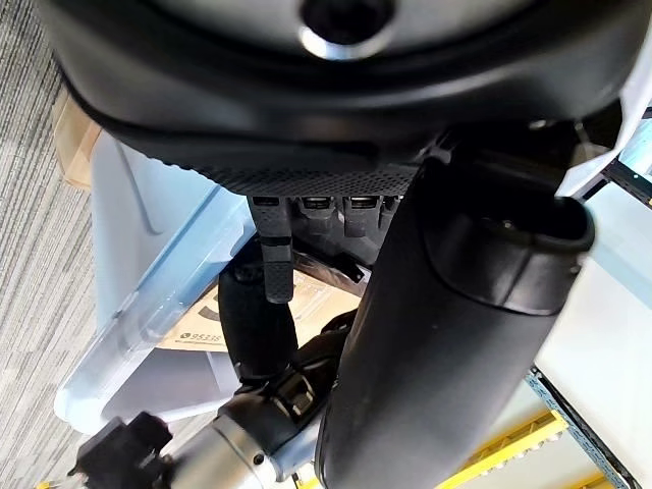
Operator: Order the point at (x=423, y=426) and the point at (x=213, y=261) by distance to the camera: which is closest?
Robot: The point at (x=423, y=426)
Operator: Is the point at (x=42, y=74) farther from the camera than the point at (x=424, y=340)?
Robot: Yes
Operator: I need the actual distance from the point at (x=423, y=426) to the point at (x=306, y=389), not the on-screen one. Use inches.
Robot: 4.9 inches
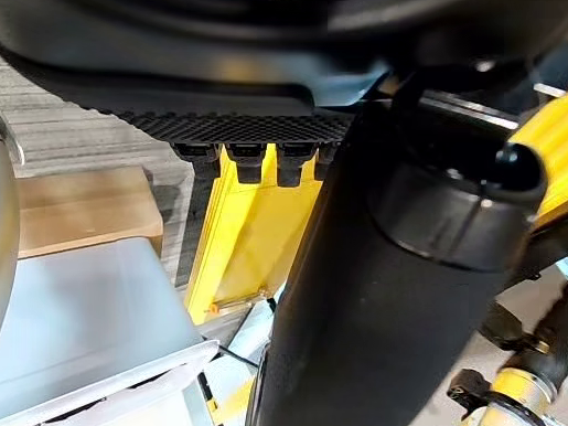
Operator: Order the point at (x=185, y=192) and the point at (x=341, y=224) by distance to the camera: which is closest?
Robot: The point at (x=341, y=224)
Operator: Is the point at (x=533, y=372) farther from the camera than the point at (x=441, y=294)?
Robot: Yes
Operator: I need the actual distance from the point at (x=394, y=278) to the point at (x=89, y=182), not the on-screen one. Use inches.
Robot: 33.7 inches
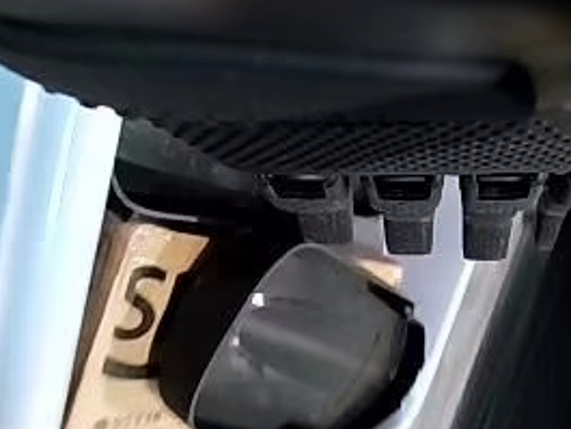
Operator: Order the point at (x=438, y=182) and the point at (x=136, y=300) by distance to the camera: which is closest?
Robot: The point at (x=438, y=182)
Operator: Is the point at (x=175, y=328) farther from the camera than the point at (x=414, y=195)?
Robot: Yes
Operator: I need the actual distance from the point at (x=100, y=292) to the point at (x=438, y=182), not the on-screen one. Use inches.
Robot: 10.9 inches
